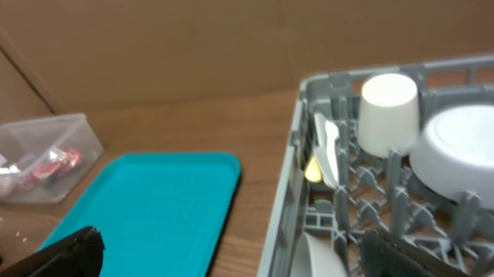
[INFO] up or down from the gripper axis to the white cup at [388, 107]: down
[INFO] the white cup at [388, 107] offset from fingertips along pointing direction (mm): 221
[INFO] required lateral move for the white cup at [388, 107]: right
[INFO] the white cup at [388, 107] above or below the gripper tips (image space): above
